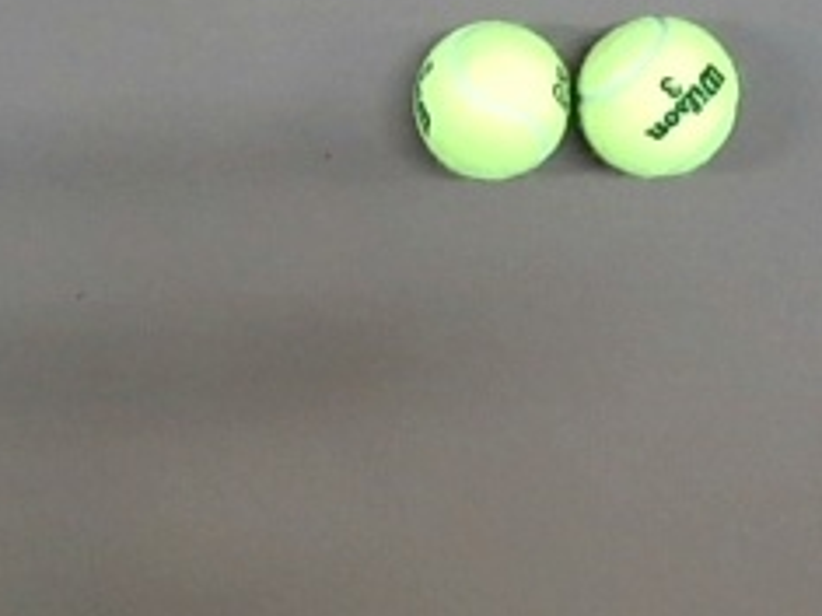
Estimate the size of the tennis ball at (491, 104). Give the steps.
Actual span ≈ 6.6 cm
Edges: (491, 22), (491, 180)
Span in pixels = 180 - 22 = 158 px
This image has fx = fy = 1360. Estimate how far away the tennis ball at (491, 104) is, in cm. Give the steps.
Depth = focal length · actual span / span in pixels = 1360 · 6.6 / 158 = 56.8 cm
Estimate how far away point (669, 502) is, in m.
0.651
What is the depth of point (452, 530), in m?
0.657
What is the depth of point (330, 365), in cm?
64.4
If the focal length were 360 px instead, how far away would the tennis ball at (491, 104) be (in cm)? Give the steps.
Depth = focal length · actual span / span in pixels = 360 · 6.6 / 158 = 15.0 cm
